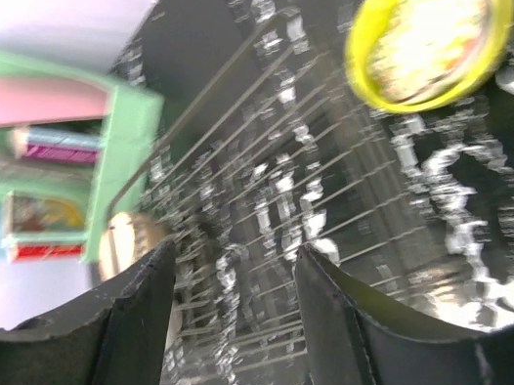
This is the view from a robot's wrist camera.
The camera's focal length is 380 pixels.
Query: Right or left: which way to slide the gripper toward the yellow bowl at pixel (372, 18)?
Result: right
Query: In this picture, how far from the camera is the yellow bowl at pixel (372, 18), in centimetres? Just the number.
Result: 30.4
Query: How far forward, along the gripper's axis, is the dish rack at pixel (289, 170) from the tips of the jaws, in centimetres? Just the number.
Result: 22.8
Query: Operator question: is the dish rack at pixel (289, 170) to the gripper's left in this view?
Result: No.
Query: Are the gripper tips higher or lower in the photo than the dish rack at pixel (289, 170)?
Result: Lower.
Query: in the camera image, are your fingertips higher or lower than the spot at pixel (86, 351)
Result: Higher.
